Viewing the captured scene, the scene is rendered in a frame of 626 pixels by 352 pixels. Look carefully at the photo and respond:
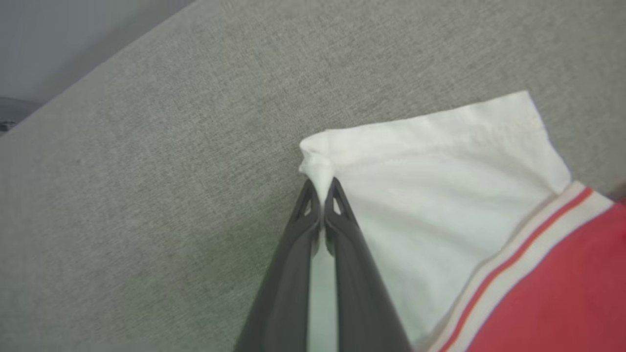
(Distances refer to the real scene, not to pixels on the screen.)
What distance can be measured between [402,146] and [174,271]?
12.3cm

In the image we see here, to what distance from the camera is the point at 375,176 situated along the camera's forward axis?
0.365 feet

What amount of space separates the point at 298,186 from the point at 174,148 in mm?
64

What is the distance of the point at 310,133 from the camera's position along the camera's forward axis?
112mm

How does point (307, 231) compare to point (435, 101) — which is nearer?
point (307, 231)

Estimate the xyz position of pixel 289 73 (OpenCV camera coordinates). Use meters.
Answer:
(-0.012, -0.047, 0.117)

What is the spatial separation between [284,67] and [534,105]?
12.1 cm

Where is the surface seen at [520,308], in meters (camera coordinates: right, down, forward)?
(0.095, 0.065, 0.105)

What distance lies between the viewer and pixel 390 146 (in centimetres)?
11.1

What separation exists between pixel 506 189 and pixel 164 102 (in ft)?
0.564

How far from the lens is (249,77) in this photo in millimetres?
118

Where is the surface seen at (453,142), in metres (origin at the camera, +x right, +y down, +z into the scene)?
(0.066, -0.012, 0.112)

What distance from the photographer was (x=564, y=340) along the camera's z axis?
0.102 metres

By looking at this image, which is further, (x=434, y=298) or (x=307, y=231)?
(x=434, y=298)

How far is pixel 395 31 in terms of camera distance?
11.6cm

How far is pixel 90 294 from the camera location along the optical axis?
11.3 cm

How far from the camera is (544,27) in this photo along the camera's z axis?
0.369 ft

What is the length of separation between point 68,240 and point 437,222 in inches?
7.18

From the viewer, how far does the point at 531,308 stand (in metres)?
0.105

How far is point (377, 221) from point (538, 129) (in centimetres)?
8.6

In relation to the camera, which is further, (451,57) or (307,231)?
(451,57)
